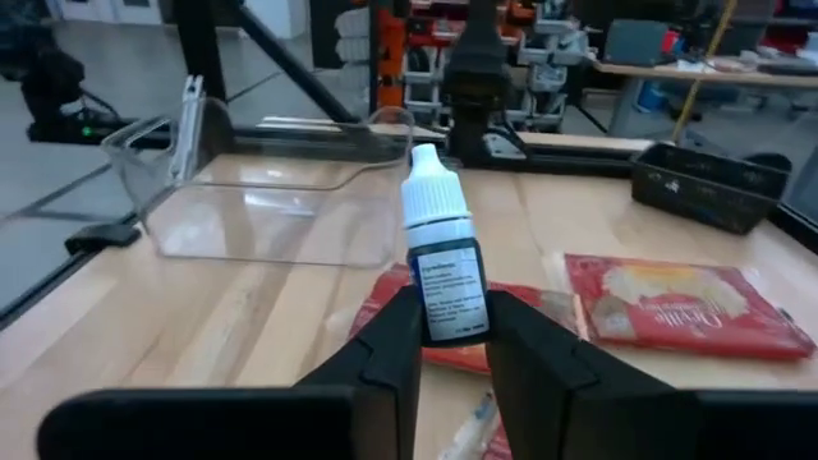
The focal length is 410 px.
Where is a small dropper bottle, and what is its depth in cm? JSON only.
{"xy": [444, 257], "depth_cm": 9.9}
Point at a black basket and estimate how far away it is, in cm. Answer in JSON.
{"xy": [720, 191], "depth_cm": 45.2}
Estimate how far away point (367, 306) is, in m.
0.301
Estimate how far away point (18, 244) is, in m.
1.762
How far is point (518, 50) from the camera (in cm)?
199.4
